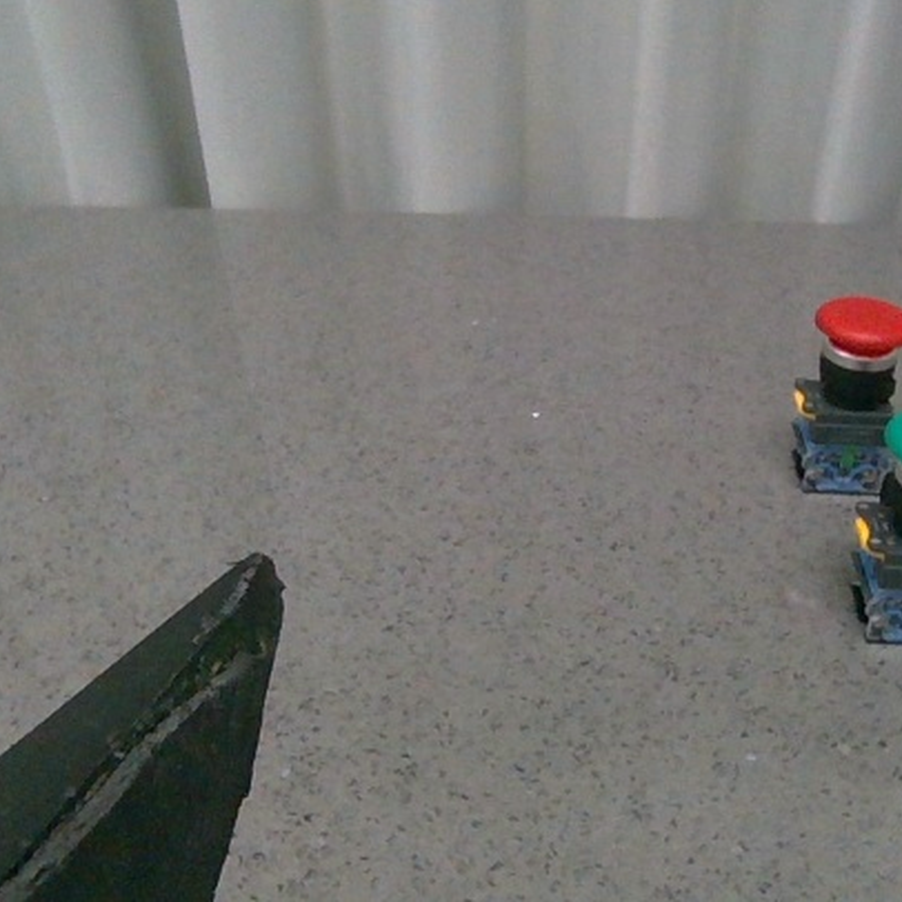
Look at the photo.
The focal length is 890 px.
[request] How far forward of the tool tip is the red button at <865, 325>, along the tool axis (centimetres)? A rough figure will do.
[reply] 22 cm
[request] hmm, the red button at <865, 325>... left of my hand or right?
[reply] right
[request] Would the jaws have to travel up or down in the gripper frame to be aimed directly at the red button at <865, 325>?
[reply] down
